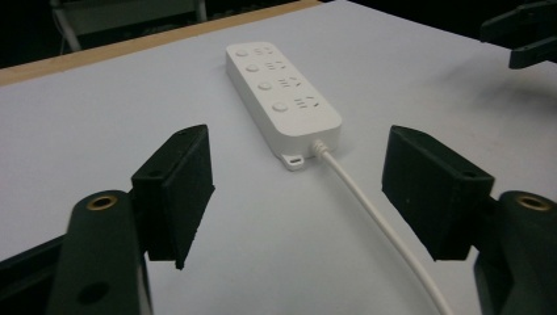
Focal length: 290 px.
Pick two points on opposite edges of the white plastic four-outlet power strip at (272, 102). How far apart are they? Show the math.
Physical size ≈ 7.3 cm
Edge pixels: (252, 114), (308, 82)
Size in the image = √((308 - 252)² + (114 - 82)²) = 64 px
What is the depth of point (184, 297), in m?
0.177
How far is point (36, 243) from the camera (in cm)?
19.9
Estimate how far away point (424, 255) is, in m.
0.206
